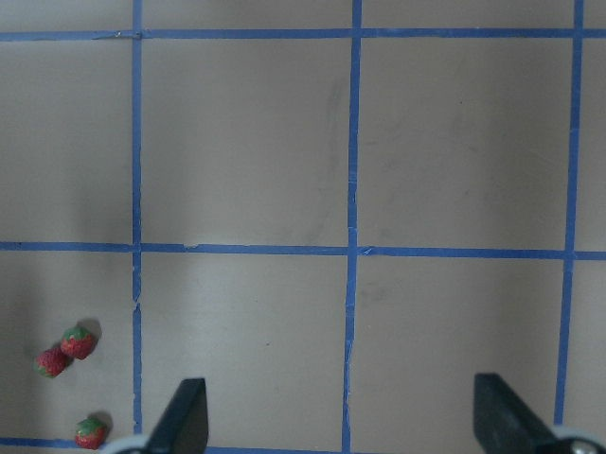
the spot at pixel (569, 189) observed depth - 47.4 cm
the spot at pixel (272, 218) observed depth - 48.9 cm
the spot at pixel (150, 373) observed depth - 50.5 cm
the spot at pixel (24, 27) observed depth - 48.6 cm
